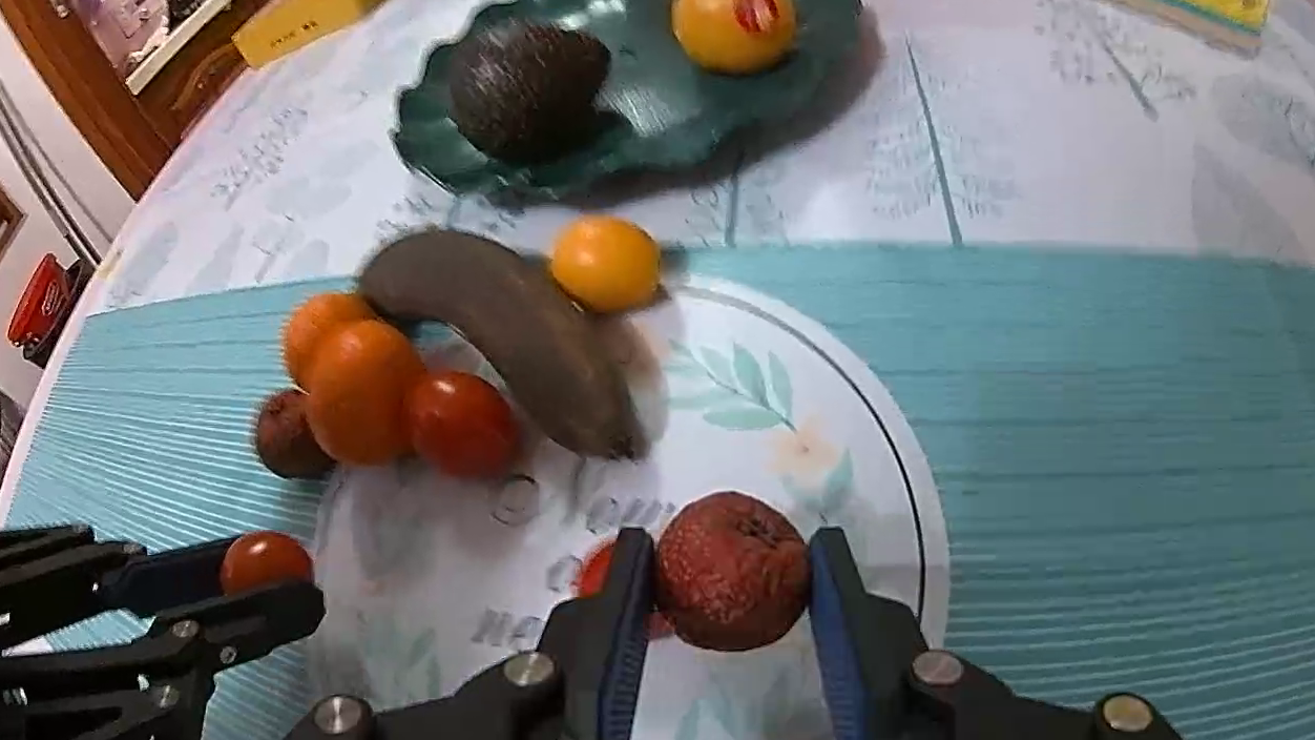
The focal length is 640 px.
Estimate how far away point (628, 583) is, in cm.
9.6
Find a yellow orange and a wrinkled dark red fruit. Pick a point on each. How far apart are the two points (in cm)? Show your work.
Yellow orange: pixel (733, 16), depth: about 24.2 cm
Wrinkled dark red fruit: pixel (730, 571), depth: about 10.4 cm
Offset across the image: about 18.6 cm
Depth offset = 24.2 - 10.4 = 13.8 cm
Total distance = sqrt(offset across the image^2 + depth offset^2) = sqrt(18.6^2 + 13.8^2) = 23.2 cm
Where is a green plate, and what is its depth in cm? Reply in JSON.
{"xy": [434, 129], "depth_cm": 27.9}
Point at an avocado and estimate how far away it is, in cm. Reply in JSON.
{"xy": [528, 89], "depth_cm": 22.6}
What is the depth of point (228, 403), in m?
0.230
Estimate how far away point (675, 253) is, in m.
0.227
